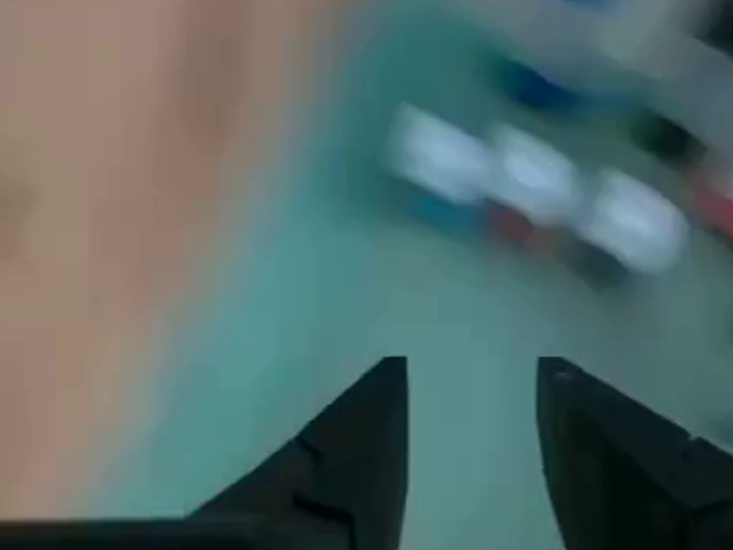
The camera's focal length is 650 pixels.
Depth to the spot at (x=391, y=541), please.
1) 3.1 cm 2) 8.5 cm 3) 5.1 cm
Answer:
2)
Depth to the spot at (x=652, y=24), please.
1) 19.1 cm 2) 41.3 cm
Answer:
1)
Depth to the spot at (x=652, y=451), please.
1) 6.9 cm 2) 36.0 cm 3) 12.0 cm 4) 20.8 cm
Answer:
1)
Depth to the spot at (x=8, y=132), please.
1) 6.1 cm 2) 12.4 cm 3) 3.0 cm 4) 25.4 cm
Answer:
4)
